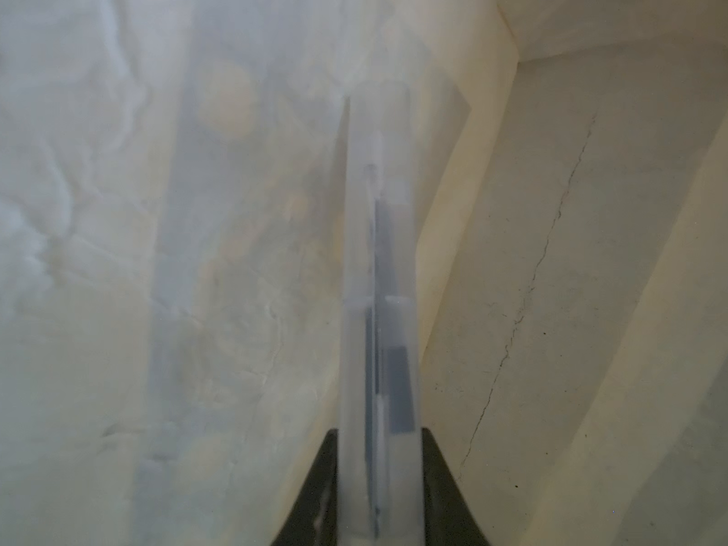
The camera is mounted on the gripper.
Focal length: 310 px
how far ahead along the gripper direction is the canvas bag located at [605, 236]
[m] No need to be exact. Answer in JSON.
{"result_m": 0.12}
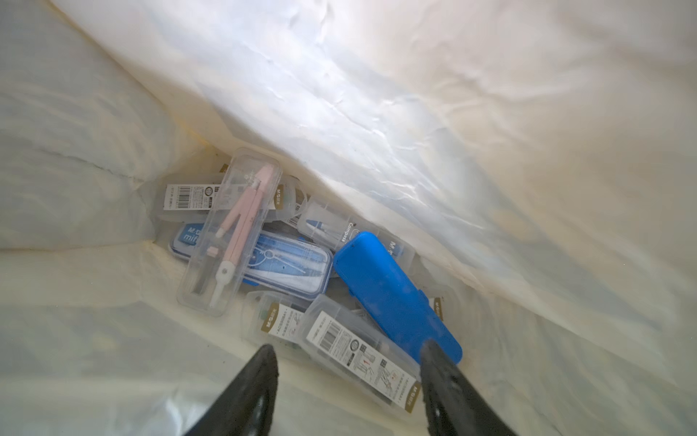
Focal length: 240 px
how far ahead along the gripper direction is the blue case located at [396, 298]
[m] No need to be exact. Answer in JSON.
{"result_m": 0.10}
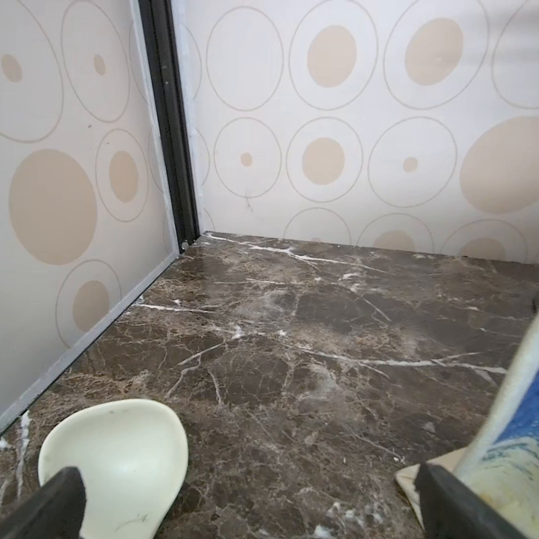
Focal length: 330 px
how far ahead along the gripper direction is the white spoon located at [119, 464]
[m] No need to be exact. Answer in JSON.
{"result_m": 0.07}
